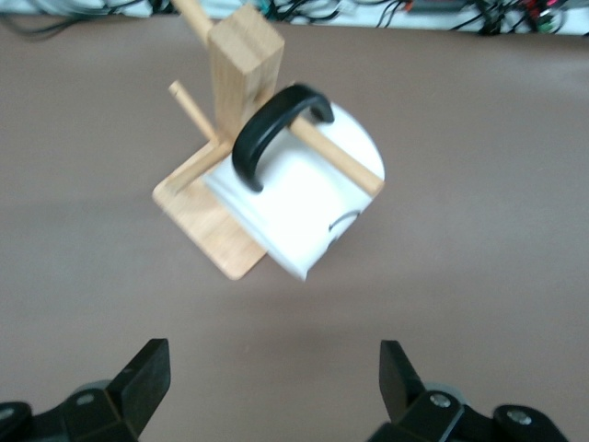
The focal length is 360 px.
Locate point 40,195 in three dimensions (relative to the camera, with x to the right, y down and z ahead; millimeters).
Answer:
(-325, -37, 447)

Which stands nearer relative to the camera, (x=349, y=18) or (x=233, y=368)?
(x=233, y=368)

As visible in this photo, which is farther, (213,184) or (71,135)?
(71,135)

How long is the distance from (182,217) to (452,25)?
1.749ft

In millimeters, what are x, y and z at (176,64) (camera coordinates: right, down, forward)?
(-170, -225, 499)

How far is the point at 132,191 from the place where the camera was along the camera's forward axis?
46.6 centimetres

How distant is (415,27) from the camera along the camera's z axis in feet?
1.894

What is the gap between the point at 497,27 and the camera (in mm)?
594

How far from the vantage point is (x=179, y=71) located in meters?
0.498

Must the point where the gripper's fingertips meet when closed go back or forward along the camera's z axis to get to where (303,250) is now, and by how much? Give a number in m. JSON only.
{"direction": "forward", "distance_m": 0.048}

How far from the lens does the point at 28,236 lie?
43.8 centimetres

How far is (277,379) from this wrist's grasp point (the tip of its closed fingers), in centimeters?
33.1

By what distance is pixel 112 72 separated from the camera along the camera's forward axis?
0.482m

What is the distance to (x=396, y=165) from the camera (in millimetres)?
535

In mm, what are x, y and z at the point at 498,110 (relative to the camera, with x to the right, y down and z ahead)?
(328, -186, 578)

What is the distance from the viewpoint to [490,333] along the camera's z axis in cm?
52.3

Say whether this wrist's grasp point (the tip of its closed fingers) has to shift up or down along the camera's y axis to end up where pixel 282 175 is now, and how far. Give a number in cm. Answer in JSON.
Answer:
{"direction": "up", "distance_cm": 9.0}

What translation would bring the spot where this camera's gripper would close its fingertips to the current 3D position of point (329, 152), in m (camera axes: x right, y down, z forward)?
(0.025, -0.097, 0.007)

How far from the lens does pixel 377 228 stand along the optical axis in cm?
51.6

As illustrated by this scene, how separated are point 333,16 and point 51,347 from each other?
0.605 meters

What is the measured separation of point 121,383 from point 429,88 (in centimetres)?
58.4

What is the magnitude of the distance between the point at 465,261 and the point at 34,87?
2.115 ft

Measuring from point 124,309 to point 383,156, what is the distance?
413mm

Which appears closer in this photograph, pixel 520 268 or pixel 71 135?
pixel 71 135

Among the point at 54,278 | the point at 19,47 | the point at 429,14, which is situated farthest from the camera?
the point at 429,14

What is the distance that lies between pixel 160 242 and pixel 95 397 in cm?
37.7

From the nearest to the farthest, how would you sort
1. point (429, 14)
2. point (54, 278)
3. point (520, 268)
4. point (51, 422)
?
point (51, 422) < point (54, 278) < point (520, 268) < point (429, 14)
